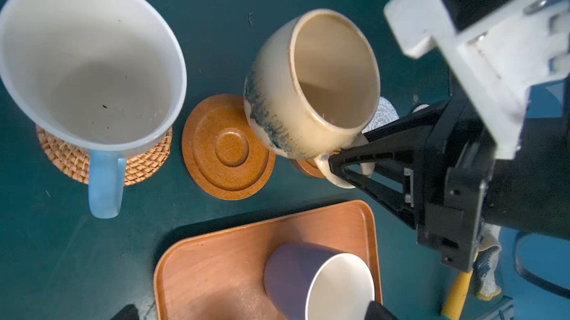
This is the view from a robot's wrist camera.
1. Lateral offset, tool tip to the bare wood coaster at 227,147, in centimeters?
left 2.8 cm
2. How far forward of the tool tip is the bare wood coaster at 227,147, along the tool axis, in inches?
6.7 in
